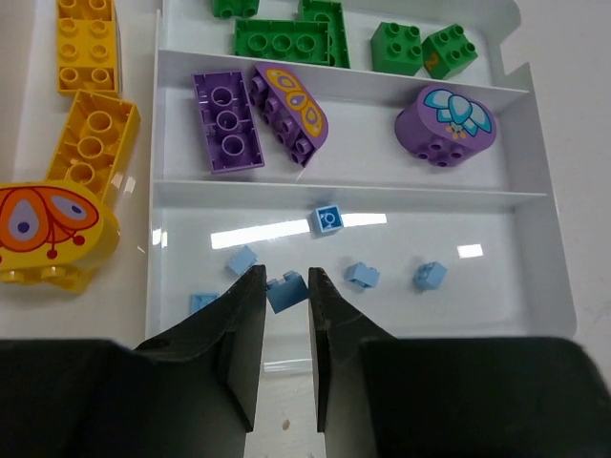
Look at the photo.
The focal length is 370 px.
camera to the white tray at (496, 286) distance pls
Around 273mm.
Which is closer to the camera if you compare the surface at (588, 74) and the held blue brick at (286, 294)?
The held blue brick at (286, 294).
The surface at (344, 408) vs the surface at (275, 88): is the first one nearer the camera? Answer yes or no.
Yes.
